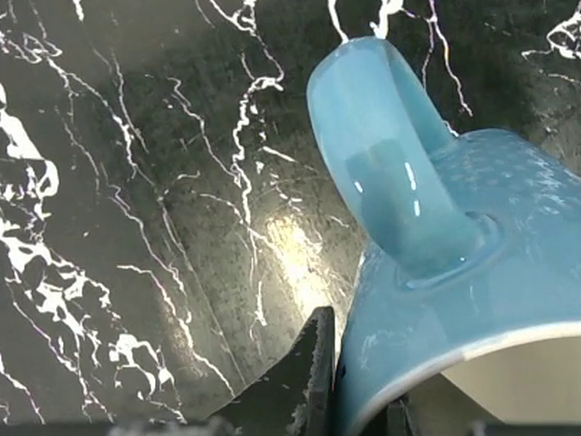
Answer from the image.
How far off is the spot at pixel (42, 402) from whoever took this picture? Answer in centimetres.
38.7
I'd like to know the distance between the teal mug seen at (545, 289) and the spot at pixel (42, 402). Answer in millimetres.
381
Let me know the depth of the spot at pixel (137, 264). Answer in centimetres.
34.0
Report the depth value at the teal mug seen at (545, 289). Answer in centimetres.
8.4
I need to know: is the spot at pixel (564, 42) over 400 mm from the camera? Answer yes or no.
No
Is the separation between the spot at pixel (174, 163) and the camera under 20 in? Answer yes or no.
Yes
